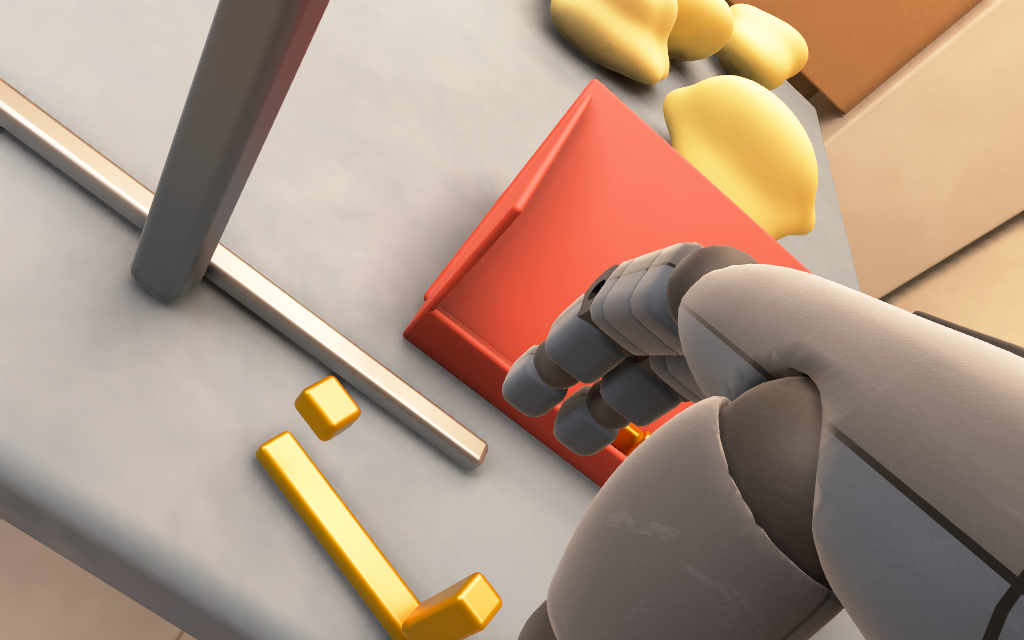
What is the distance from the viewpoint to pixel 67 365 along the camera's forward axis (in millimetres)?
243

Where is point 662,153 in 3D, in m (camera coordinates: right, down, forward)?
(0.099, -0.110, 0.421)

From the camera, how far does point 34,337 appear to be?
24.2 cm

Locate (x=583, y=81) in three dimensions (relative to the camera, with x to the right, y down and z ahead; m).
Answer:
(0.082, -0.273, 0.729)

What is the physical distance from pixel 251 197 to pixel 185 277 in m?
0.089

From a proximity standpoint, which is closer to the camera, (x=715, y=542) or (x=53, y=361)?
(x=715, y=542)

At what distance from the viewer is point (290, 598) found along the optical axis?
24.3 centimetres

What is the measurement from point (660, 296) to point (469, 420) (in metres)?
0.237

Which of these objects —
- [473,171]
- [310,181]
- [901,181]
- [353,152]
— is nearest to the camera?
[310,181]

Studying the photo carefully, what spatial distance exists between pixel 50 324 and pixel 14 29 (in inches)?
6.81

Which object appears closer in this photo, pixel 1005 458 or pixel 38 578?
pixel 1005 458

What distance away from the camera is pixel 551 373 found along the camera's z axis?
0.553 ft

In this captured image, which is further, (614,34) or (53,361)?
(614,34)

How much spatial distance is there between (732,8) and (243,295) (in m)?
1.126

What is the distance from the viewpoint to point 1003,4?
144.3 centimetres

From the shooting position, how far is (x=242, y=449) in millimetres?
264

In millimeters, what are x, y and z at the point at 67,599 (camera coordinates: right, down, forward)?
(-615, 387, 884)

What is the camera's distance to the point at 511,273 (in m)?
0.384

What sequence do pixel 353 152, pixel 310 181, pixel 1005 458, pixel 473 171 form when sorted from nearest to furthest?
pixel 1005 458, pixel 310 181, pixel 353 152, pixel 473 171

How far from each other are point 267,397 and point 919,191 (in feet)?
6.282

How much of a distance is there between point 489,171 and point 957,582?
1.562 ft

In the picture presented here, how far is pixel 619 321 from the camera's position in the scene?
138 millimetres

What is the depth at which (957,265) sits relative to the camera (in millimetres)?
1783
